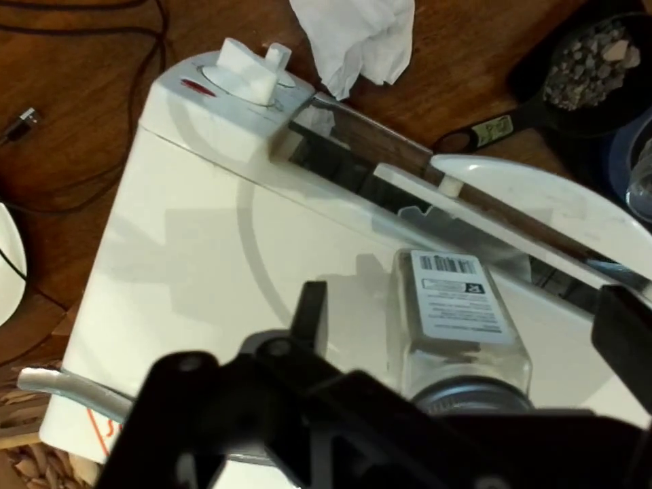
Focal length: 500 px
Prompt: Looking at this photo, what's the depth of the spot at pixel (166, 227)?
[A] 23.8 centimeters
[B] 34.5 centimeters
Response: [A] 23.8 centimeters

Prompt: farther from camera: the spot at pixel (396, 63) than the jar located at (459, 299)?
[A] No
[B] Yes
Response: [B] Yes

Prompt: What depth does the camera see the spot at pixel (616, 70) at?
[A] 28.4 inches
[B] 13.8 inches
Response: [B] 13.8 inches

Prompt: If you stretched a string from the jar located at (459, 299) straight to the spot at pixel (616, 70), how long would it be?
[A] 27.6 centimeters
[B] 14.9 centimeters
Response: [A] 27.6 centimeters

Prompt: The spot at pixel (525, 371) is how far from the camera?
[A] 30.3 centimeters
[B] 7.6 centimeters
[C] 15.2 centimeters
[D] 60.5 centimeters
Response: [C] 15.2 centimeters

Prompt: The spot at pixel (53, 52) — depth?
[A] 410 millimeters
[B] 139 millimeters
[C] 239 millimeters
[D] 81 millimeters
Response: [A] 410 millimeters

